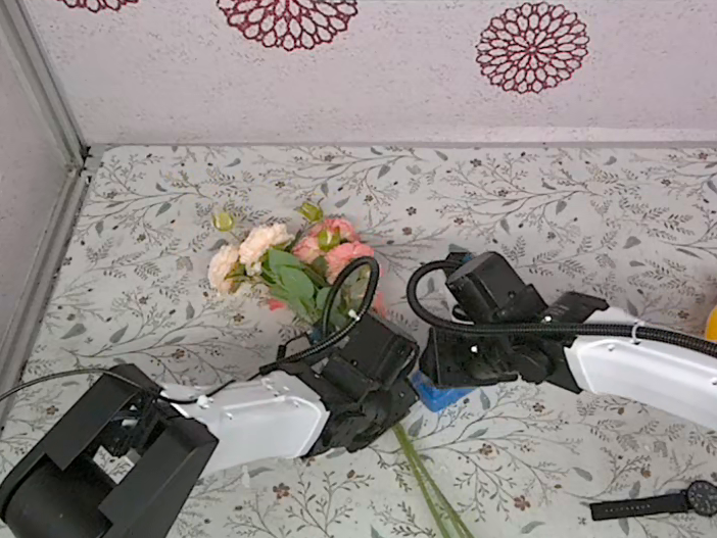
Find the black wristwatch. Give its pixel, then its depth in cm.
(705, 497), 87.3 cm
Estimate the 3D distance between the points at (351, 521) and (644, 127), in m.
0.788
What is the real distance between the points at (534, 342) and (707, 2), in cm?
67.8
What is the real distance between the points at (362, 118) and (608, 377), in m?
0.735
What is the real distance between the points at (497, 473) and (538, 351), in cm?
30.2
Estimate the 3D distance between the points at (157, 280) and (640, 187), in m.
0.742
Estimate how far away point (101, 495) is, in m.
0.468
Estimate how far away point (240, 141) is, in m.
1.268
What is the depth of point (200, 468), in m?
0.494
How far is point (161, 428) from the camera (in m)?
0.517
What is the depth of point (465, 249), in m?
1.112
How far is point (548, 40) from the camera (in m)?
1.142
